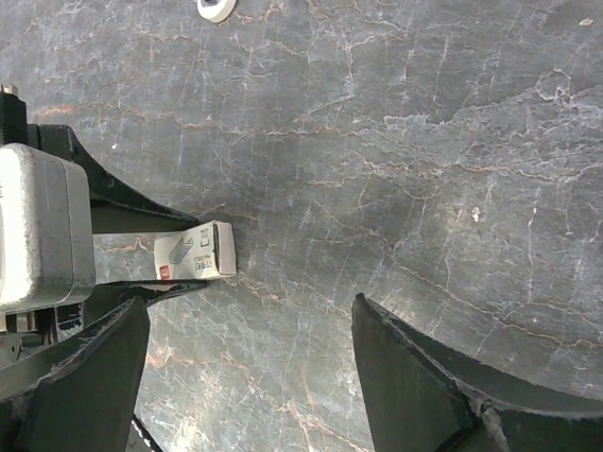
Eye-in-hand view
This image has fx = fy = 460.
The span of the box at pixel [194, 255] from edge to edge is 29 millimeters.
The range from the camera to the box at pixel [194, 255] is 266 millimeters.
